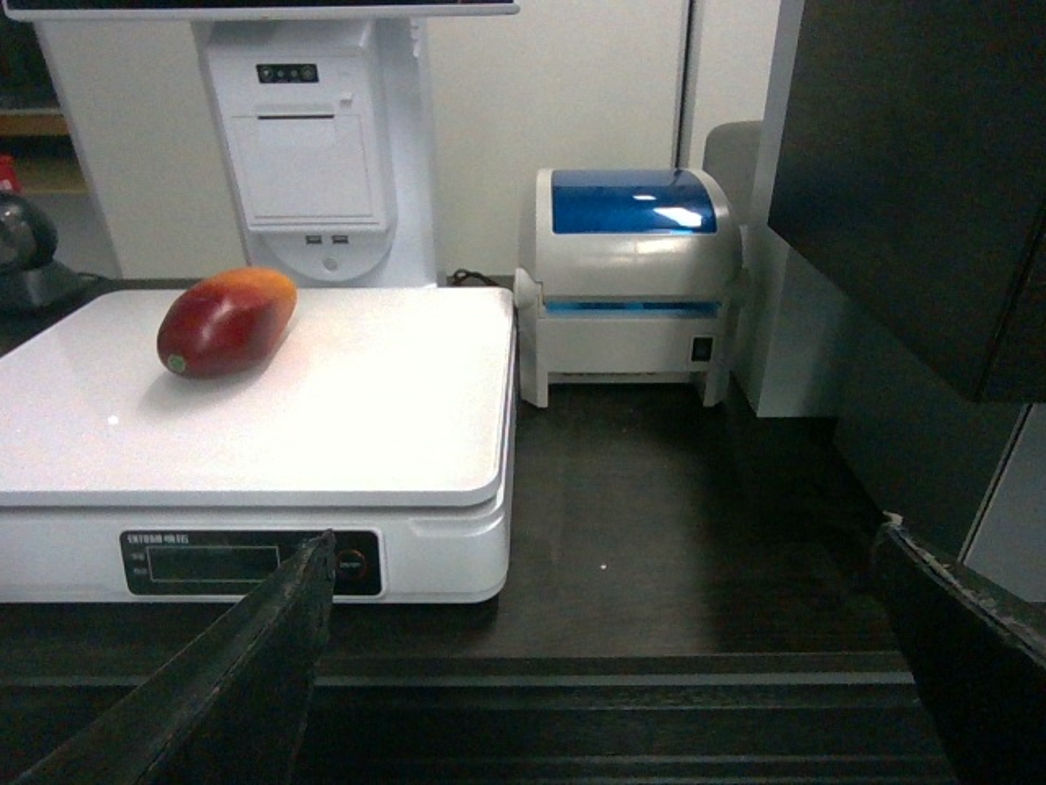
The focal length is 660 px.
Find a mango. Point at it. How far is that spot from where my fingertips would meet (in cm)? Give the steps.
Where the fingertips would meet: pixel (594, 555), depth ≈ 10.1 cm
Mango: pixel (223, 326), depth ≈ 39.2 cm
Ahead = object depth - fingertip depth = 39.2 - 10.1 = 29.1 cm
Right of the fingertips ≈ -19.6 cm
Down from the fingertips ≈ -7.1 cm
Total distance = sqrt(ahead^2 + right^2 + down^2) = sqrt(29.1^2 + (-19.6)^2 + (-7.1)^2) = 35.8 cm
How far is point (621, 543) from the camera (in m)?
0.422
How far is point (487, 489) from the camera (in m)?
0.333
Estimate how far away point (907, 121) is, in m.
0.287
